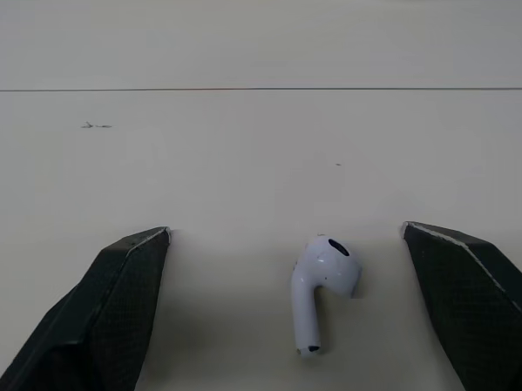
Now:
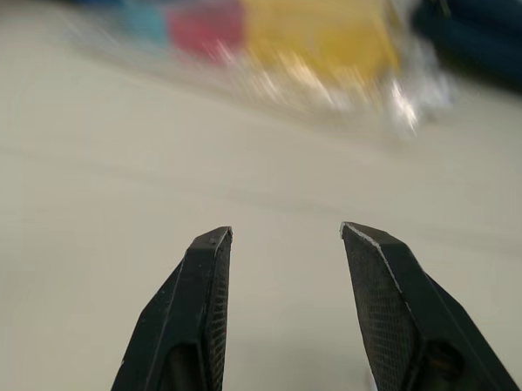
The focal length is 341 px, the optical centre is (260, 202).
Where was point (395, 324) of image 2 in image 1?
on the gripper
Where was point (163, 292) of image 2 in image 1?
on the gripper
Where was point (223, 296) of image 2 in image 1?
on the gripper
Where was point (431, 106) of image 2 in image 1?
out of view
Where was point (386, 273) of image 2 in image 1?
on the gripper
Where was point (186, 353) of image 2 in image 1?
on the gripper
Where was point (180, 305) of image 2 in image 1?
on the gripper
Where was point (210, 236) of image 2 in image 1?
on the gripper
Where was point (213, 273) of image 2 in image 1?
on the gripper
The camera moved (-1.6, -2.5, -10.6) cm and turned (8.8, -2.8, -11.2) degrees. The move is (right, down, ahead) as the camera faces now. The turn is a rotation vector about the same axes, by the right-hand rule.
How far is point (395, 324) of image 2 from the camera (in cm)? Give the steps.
Same point in image 1: it moves with the camera, so can't triangulate
Depth by eye ≈ 6.5 cm
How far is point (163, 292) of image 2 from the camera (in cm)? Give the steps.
Same point in image 1: it moves with the camera, so can't triangulate
Depth by eye ≈ 6.7 cm
